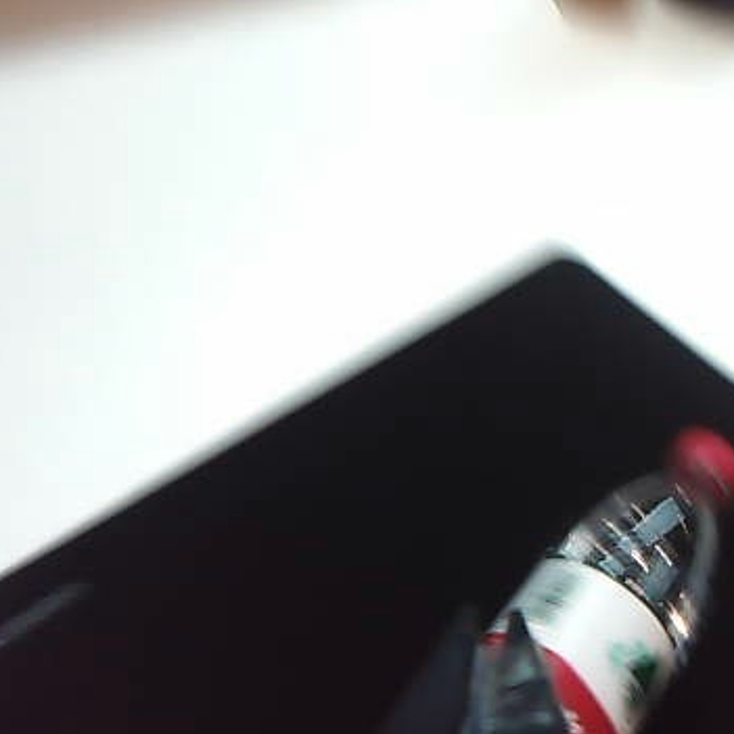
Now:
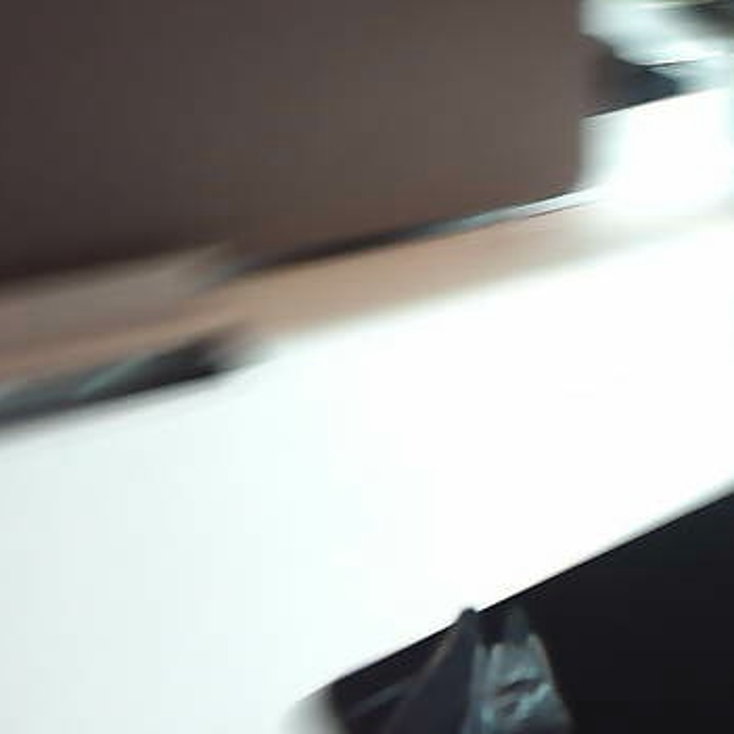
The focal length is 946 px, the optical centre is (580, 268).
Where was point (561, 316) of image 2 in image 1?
[303, 64]
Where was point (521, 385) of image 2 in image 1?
[256, 155]
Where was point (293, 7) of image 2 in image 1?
out of view
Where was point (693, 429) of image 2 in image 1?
[477, 211]
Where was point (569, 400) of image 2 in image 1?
[322, 175]
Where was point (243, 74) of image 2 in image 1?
out of view
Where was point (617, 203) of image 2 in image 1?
out of view
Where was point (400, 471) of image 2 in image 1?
[92, 274]
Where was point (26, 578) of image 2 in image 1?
out of view
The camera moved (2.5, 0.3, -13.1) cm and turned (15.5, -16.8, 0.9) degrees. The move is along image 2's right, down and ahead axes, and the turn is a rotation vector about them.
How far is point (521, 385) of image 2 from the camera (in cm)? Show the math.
Same point in image 1: (256, 155)
Lens distortion: small
Corrected for the turn = (256, 155) rotated by (-15.5, 16.8, -0.9) degrees = (546, 416)
Shift in y = 416 - 385 = 31 px
Pixels from centre = 416 - 268 = 148 px
Depth = (focal length * move down - pixels from centre * move ahead) / shift = (946 * 0.3 - 148 * (-13.1)) / 31 = (283.8 - (-1938.8)) / 31 = 2222.6 / 31 = 71.7 cm
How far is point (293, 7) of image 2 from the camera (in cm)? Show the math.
Same point in image 1: out of view, so can't triangulate
Depth: about 72.4 cm
